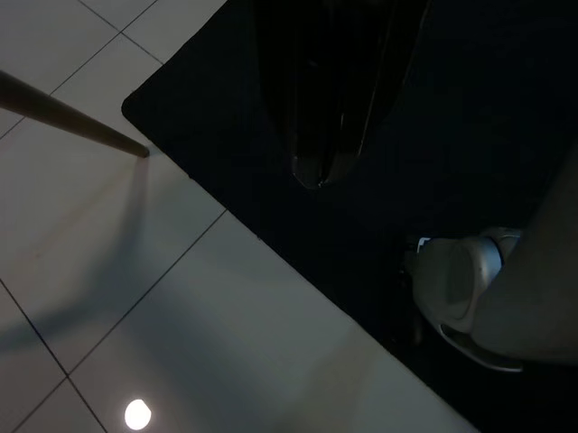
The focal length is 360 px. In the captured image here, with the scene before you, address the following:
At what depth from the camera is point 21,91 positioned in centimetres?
47.0

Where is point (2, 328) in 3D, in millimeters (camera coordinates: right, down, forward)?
(-595, 224, 732)

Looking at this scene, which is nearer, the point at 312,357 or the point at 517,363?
the point at 517,363

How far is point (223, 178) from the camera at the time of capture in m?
0.743

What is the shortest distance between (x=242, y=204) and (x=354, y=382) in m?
0.382

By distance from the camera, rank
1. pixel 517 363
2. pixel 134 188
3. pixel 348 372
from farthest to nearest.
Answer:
pixel 134 188 → pixel 348 372 → pixel 517 363

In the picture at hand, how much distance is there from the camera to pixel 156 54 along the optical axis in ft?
2.753

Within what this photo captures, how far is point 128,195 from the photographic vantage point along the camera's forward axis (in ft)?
2.486

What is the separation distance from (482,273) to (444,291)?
0.066 metres

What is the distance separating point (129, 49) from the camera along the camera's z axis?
2.819 feet

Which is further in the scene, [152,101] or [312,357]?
[152,101]

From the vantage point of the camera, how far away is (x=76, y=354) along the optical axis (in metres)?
0.690

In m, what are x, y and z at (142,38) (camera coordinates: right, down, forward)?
(-0.360, -0.445, 0.864)

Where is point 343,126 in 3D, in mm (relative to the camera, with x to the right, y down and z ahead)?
(11, -20, 74)

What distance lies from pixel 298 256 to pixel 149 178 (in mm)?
368

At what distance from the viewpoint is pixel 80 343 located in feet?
2.285

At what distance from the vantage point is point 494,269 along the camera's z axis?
0.912 ft

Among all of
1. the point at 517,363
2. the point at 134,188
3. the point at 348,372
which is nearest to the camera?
the point at 517,363

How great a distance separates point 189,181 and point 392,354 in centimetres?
50.4

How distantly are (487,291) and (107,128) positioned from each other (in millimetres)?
645

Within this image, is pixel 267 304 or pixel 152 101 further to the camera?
pixel 152 101

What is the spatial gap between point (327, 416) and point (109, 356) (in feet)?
1.393

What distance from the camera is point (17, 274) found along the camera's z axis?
755 mm
